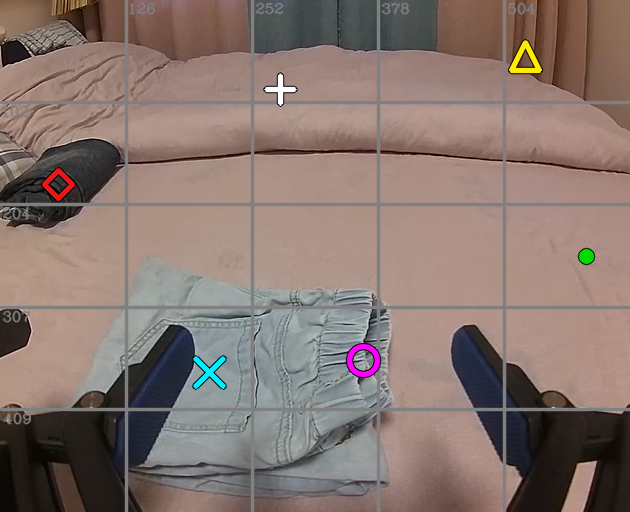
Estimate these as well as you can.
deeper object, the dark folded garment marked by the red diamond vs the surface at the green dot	The dark folded garment marked by the red diamond
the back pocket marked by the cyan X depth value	0.251 m
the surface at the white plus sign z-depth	0.721 m
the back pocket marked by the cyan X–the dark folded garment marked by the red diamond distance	0.450 m
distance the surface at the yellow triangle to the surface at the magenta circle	1.357 m
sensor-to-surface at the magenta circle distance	0.214 m
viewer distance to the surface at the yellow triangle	0.967 m
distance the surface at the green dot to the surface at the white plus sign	0.693 m
